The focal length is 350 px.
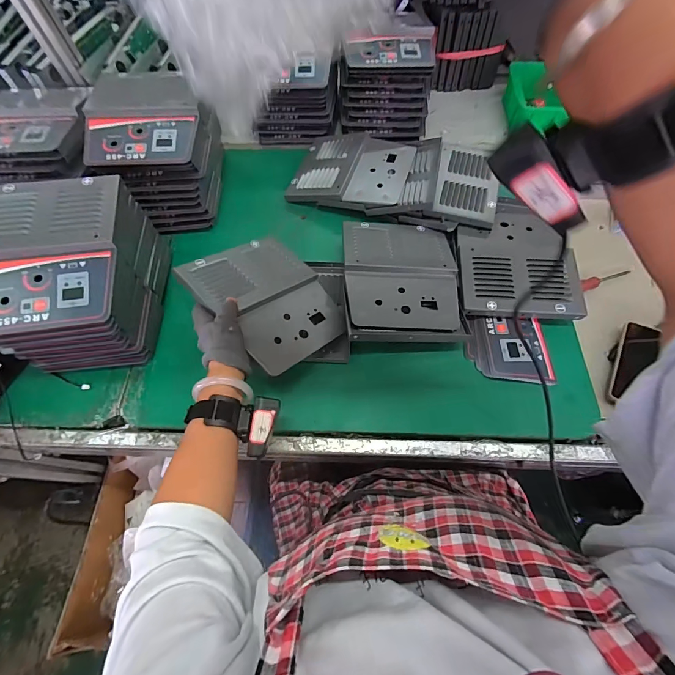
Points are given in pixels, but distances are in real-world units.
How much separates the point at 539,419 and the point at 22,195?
76.1 cm

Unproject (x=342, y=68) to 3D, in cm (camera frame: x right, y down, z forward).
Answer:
(1.0, -51.5, 67.0)

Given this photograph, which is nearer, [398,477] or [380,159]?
[398,477]

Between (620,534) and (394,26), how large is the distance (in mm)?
960

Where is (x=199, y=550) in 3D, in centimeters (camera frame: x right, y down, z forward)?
(-12.0, 18.5, 30.3)

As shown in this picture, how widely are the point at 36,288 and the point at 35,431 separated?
21.8cm

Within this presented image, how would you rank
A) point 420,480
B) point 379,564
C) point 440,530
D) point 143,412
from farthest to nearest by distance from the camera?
point 143,412 → point 420,480 → point 440,530 → point 379,564

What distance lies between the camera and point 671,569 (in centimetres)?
16.7

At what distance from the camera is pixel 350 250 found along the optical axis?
0.565 meters

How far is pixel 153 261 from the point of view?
562mm

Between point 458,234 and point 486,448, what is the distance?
355 millimetres

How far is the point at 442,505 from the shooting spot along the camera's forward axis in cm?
28.2

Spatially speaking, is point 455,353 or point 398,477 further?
point 455,353

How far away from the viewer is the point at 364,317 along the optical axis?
51.3 cm

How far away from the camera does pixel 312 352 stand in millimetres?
512

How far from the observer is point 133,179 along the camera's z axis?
581 mm

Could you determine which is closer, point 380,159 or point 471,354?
point 471,354

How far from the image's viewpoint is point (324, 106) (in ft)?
2.273

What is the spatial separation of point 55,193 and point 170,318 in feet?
0.725

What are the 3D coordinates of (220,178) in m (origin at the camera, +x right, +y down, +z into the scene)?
(-0.232, -0.314, 0.691)

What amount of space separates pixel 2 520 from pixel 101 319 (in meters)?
1.185

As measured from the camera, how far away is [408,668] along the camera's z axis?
0.187 m

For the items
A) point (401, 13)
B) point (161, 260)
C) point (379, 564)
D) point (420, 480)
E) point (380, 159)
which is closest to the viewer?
point (379, 564)
